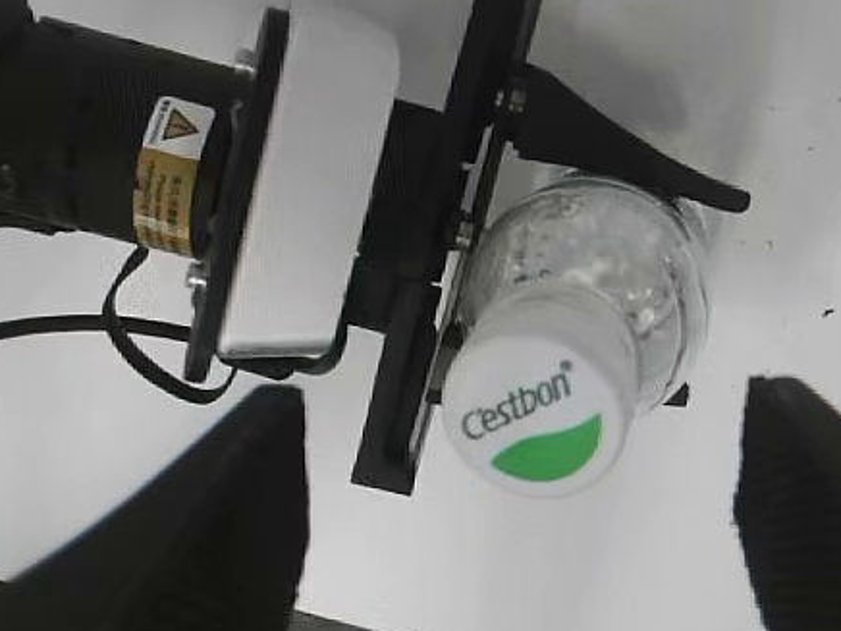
distance gripper fingertips→the white cap at pixel (541, 384) in centimetres? 3 centimeters
How far in the gripper's pointing direction does the bottle at pixel (583, 296) lie beyond the fingertips in centimetres? 5 centimeters
Tell me which way, left or right, the TCP should go for the bottle at pixel (583, 296). right
